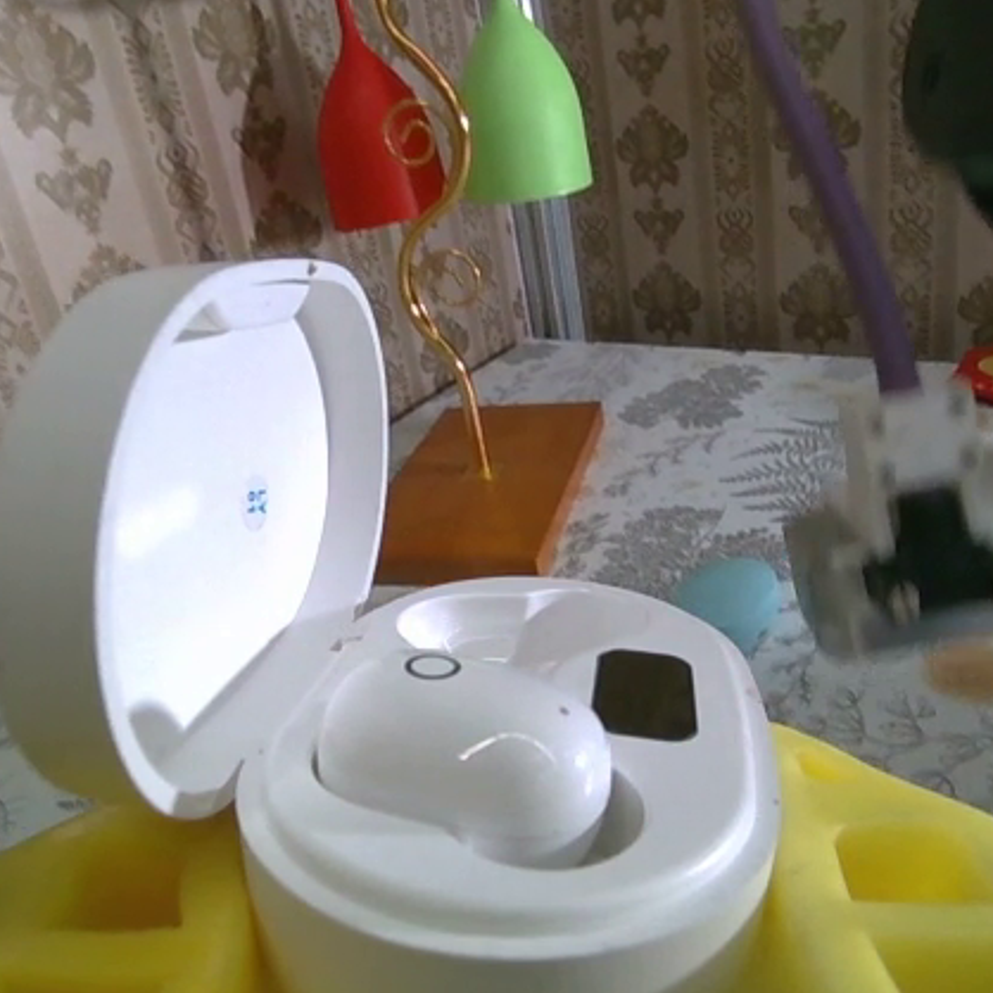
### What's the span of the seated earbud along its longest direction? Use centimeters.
2.2

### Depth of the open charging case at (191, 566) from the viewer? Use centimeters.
7.9

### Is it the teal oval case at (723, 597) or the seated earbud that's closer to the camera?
seated earbud

